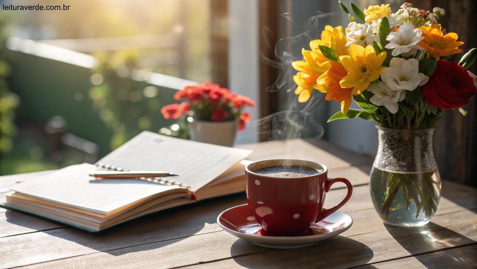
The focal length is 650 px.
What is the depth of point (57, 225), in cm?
79.4
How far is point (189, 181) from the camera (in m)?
0.874
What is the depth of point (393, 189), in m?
0.766
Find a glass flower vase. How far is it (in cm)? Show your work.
Position in the image: (405, 177)
Edge pixels: (403, 130), (406, 226)
Apparent size = sqrt((406 - 403)^2 + (226 - 130)^2) = 96 px
Physical size ≈ 11.2 cm
Depth = focal length * physical size / apparent size = 650 * 11.2 / 96 = 75.8 cm
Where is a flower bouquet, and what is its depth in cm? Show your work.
Position in the image: (210, 112)
Edge pixels: (162, 106), (249, 121)
Apparent size = sqrt((249 - 162)^2 + (121 - 106)^2) = 88 px
Physical size ≈ 15.3 cm
Depth = focal length * physical size / apparent size = 650 * 15.3 / 88 = 113.0 cm
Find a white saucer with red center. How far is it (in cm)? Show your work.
Position in the image: (265, 239)
Edge pixels: (219, 225), (347, 229)
Apparent size = sqrt((347 - 219)^2 + (229 - 225)^2) = 128 px
Physical size ≈ 14.7 cm
Depth = focal length * physical size / apparent size = 650 * 14.7 / 128 = 74.6 cm
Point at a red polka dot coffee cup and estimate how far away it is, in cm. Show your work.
Position in the image: (290, 193)
Edge pixels: (247, 192), (350, 195)
Apparent size = sqrt((350 - 247)^2 + (195 - 192)^2) = 103 px
Physical size ≈ 11.4 cm
Depth = focal length * physical size / apparent size = 650 * 11.4 / 103 = 71.9 cm
